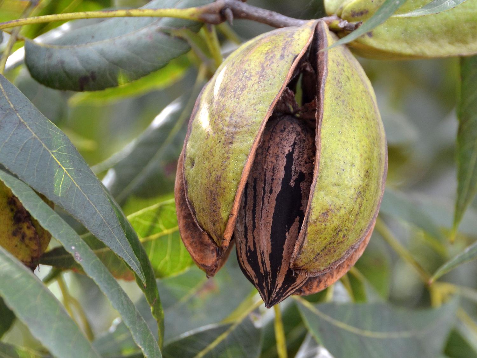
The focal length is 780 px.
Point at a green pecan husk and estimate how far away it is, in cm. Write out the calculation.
Pixel: (284, 164)
Edges: (266, 305), (305, 24)
Size in the image = sqrt((305 - 266)^2 + (305 - 24)^2) = 284 px
True size: about 5.1 cm
Distance = focal length * true size / size in the image = 780 * 5.1 / 284 = 14.0 cm
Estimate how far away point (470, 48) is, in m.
0.157
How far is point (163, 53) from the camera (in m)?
0.168
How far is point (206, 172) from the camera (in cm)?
13.7
